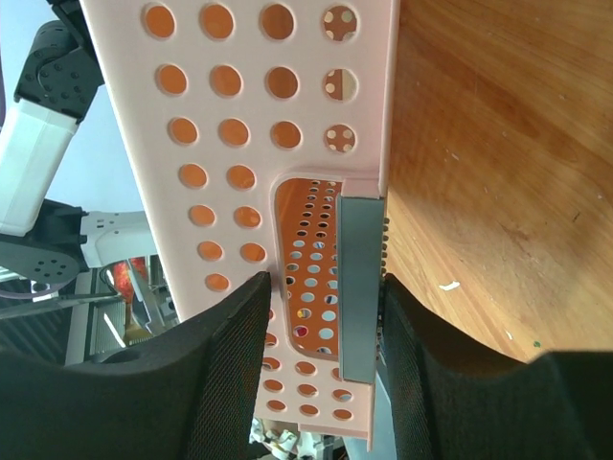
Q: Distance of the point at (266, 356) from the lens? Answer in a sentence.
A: That's 16.8 centimeters.
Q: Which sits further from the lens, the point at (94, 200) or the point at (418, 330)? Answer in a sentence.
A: The point at (94, 200) sits farther back.
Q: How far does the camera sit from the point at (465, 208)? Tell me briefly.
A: Looks like 28.2 centimeters.
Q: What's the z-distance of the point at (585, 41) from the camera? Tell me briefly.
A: Roughly 16.7 centimeters from the viewpoint.
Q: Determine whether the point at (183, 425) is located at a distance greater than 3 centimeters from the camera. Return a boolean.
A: true
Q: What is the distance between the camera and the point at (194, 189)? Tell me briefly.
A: Roughly 13.8 centimeters.
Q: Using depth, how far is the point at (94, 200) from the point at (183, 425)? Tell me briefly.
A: Roughly 92.0 centimeters.
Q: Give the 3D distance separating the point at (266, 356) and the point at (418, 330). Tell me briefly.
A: Straight line: 9.2 centimeters.
